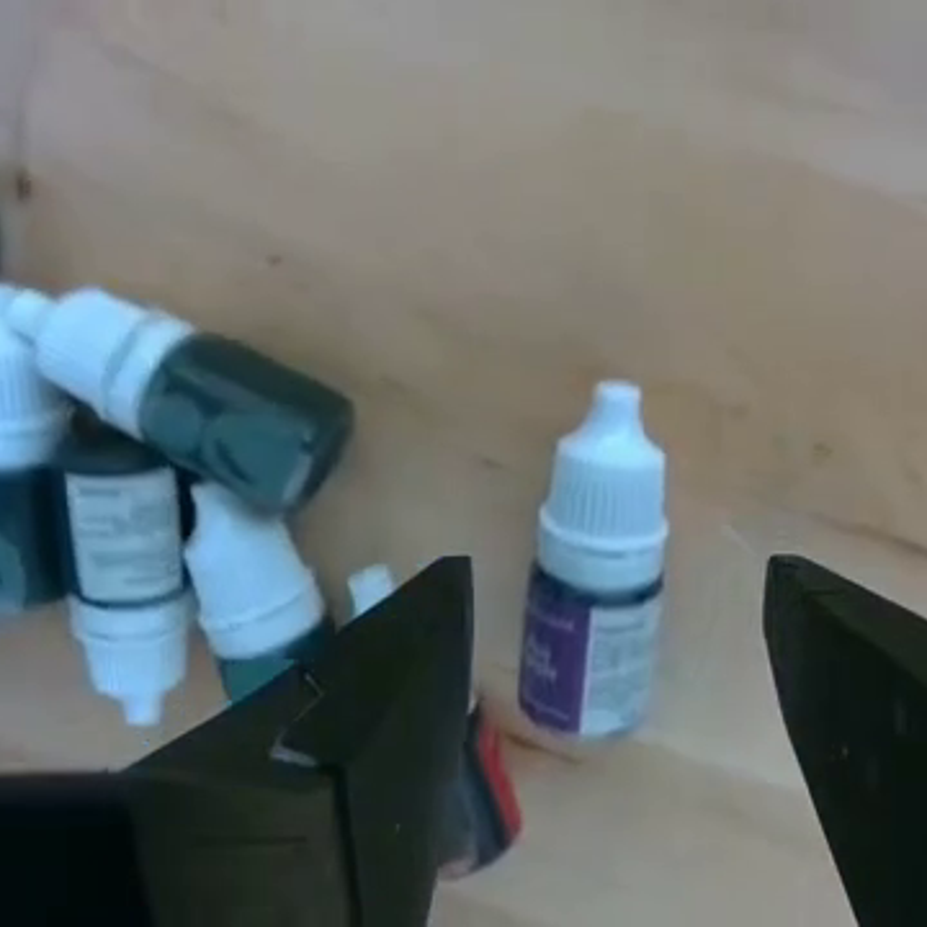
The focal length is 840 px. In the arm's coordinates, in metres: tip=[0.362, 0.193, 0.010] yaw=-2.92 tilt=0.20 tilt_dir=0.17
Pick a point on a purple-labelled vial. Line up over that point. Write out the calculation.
Purple-labelled vial: at (588, 557)
Going straight down, the gripper lands at: (637, 594)
Offset right in the image: about -0.007 m
Offset up in the image: about 0.005 m
Image right, in the arm's axes = (cos(yaw), sin(yaw)) = (cos(-2.92), sin(-2.92)) = (-0.976, -0.220)
Image up, in the arm's axes = (-sin(yaw), cos(yaw)) = (0.220, -0.976)
Move = offset right * image right + offset up * image up = -0.007 * (-0.976, -0.220) + 0.005 * (0.220, -0.976) = (0.008, -0.003) m
Goal = tip + move = (0.362, 0.193) + (0.008, -0.003) = (0.370, 0.190) m
Distance to move = sqrt(0.008^2 + (-0.003)^2) = 0.009 m
Lined up to begin with (within 0.02 m)? 0.009 < 0.02, so yes
